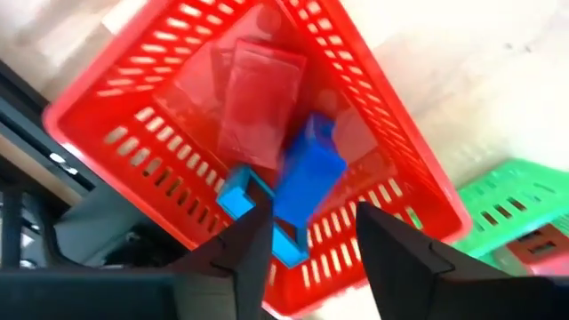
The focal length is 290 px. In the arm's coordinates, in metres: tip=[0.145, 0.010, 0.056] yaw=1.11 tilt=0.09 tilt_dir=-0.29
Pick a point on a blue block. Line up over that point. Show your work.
Blue block: pixel (307, 179)
Where the gripper would land: (309, 190)
Offset right in the picture ≈ -0.001 m
Offset up in the picture ≈ 0.005 m
Picture right, in the arm's axes = (cos(yaw), sin(yaw)) = (cos(1.11), sin(1.11)) = (0.445, 0.896)
Picture up, in the arm's axes = (-sin(yaw), cos(yaw)) = (-0.896, 0.445)
Move = offset right · picture right + offset up · picture up = -0.001 · (0.445, 0.896) + 0.005 · (-0.896, 0.445) = (-0.005, 0.001) m
New position = tip + move = (0.145, 0.010) + (-0.005, 0.001) = (0.140, 0.011) m
Length of the move = √((-0.005)² + 0.001²) = 0.005 m
Already lined up (within 0.02 m)? 0.005 < 0.02, so yes
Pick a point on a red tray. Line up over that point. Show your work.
Red tray: pixel (143, 125)
Where the gripper would land: (309, 190)
Offset right in the picture ≈ -0.082 m
Offset up in the picture ≈ 0.019 m
Picture right, in the arm's axes = (cos(yaw), sin(yaw)) = (cos(1.11), sin(1.11)) = (0.445, 0.896)
Picture up, in the arm's axes = (-sin(yaw), cos(yaw)) = (-0.896, 0.445)
Move = offset right · picture right + offset up · picture up = -0.082 · (0.445, 0.896) + 0.019 · (-0.896, 0.445) = (-0.054, -0.065) m
New position = tip + move = (0.145, 0.010) + (-0.054, -0.065) = (0.091, -0.055) m
Length of the move = √((-0.054)² + (-0.065)²) = 0.085 m
Already lined up (within 0.02 m)? 0.085 ≥ 0.02, so no
